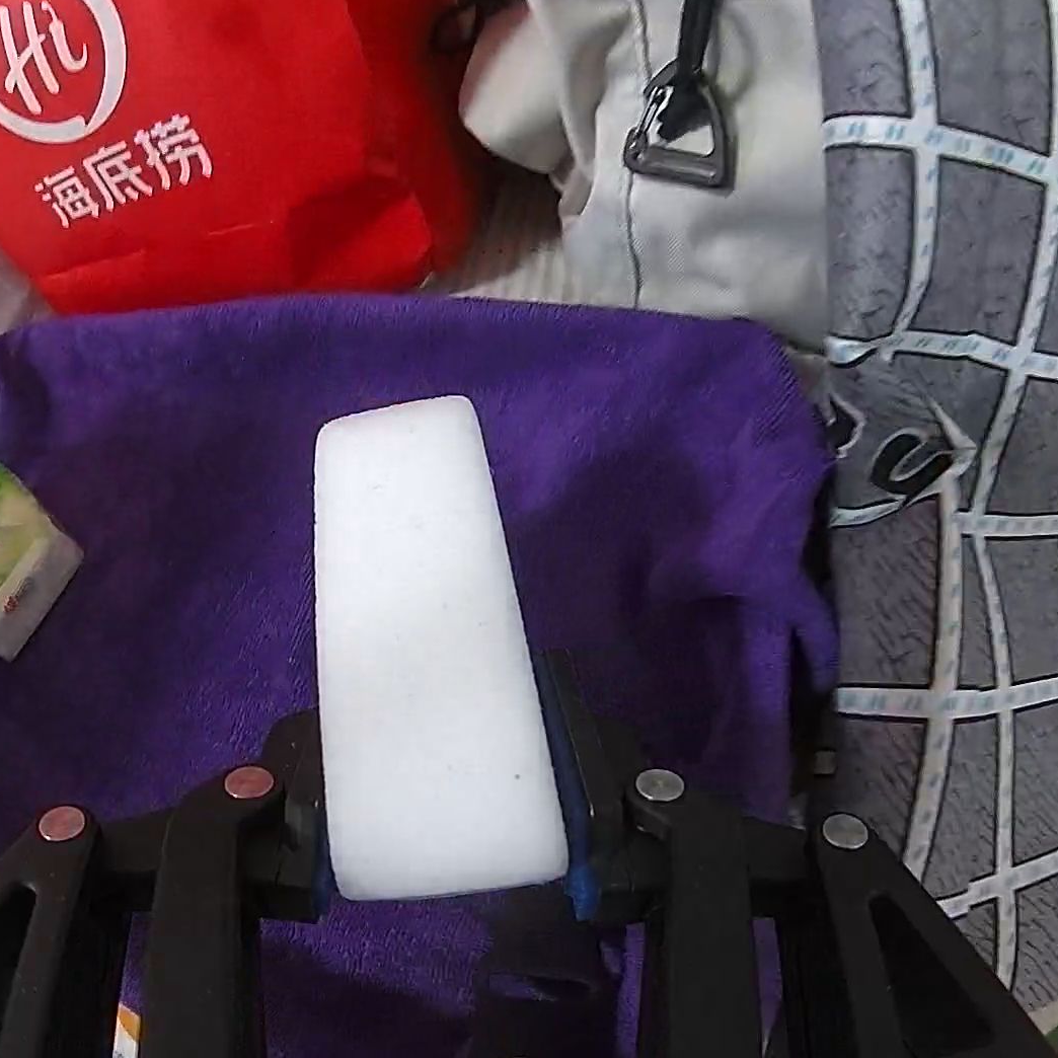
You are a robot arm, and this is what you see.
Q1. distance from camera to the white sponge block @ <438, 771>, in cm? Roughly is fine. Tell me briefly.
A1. In this image, the depth of the white sponge block @ <438, 771> is roughly 8 cm.

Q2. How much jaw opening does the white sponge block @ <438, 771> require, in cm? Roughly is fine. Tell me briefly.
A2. A gripper closing on the white sponge block @ <438, 771> needs an opening of about 3 cm.

